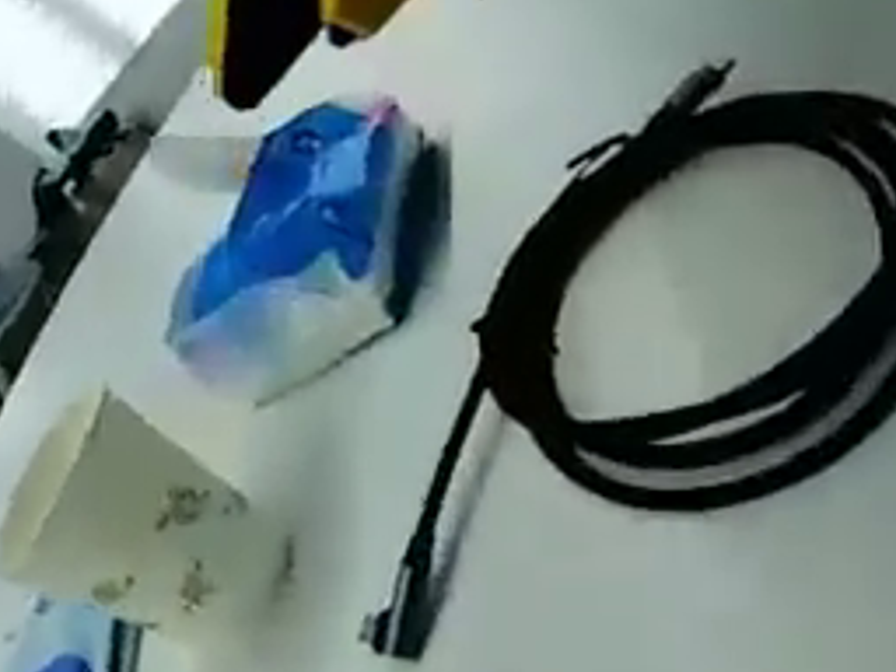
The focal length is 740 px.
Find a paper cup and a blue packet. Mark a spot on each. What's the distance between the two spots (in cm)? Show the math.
Paper cup: at (138, 509), depth ≈ 21.4 cm
Blue packet: at (302, 250), depth ≈ 28.2 cm
Difference in the image plane ≈ 10.4 cm
Depth difference = 28.2 − 21.4 = 6.8 cm
Distance = √(difference in the image plane² + depth difference²) = √(10.4² + 6.8²) = 12.4 cm
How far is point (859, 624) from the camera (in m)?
0.107
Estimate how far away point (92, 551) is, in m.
0.208
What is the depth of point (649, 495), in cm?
15.3
